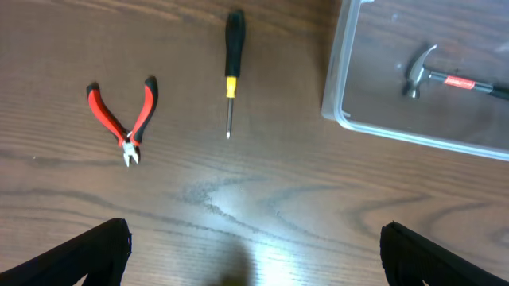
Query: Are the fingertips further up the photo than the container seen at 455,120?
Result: no
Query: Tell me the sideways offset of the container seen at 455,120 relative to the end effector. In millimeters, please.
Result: right: 254 millimeters
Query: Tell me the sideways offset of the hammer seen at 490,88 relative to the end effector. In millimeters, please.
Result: right: 295 millimeters
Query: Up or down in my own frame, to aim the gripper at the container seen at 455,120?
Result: down
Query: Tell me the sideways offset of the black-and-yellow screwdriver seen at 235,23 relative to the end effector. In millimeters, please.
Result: left: 25 millimeters
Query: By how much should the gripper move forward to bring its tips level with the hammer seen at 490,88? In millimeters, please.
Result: about 250 millimeters
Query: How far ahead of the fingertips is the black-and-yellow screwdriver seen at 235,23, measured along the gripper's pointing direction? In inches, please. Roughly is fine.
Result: about 11 inches
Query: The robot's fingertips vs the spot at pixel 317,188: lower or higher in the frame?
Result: lower
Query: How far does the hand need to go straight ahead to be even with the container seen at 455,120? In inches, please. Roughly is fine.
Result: about 9 inches
